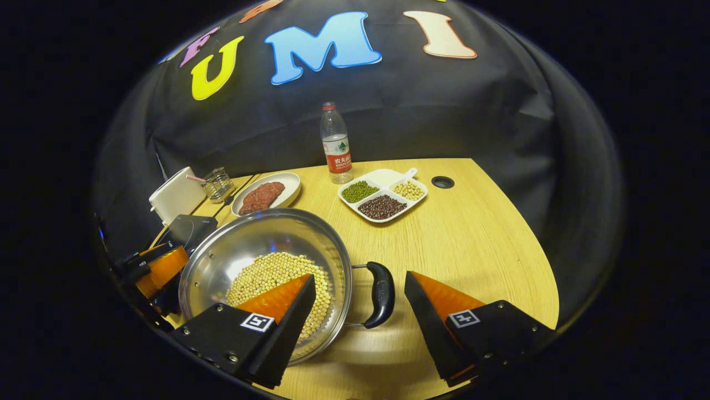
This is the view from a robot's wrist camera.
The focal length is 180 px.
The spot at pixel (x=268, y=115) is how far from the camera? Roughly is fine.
Looks like 455 mm.
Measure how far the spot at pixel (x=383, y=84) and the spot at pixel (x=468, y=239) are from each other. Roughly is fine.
They're about 458 mm apart.
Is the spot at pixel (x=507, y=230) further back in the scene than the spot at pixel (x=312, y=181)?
no
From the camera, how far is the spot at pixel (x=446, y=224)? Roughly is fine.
Looks like 275 mm.
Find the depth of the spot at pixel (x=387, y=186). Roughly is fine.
Estimated at 363 mm.
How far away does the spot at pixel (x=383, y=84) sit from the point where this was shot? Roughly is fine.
About 371 mm.
